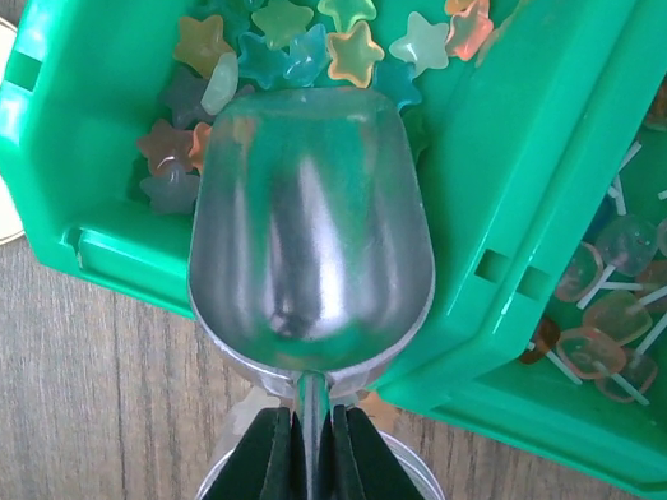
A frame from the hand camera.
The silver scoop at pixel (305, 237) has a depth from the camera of 4.4 inches.
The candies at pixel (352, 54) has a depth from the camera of 6.9 inches.
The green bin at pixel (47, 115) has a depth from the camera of 4.2 inches.
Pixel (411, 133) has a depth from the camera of 7.2 inches.
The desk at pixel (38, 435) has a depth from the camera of 7.6 inches.
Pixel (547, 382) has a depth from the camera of 7.4 inches.
